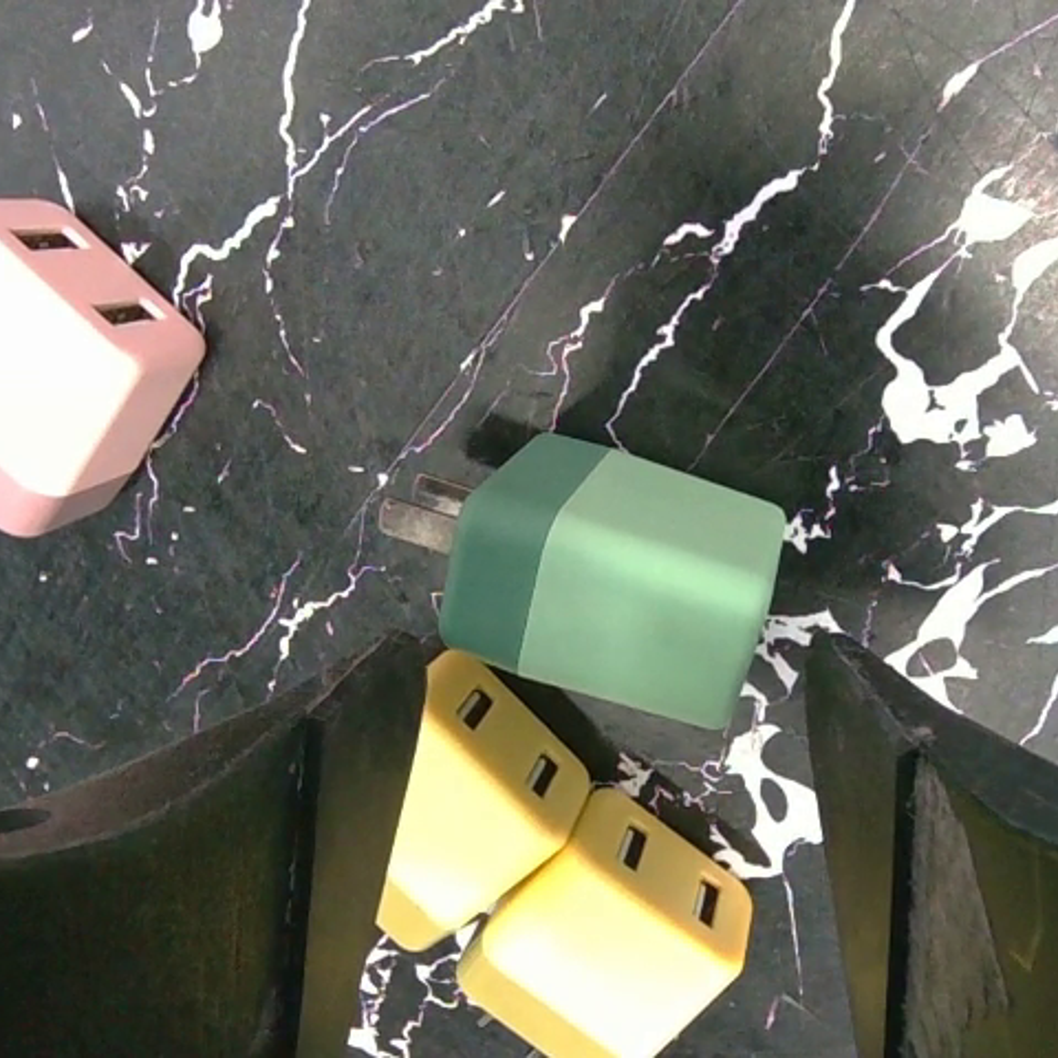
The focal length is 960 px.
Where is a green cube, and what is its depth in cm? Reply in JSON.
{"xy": [613, 556], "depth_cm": 13.8}
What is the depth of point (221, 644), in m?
0.203
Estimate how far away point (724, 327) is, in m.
0.157
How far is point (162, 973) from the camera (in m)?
0.071
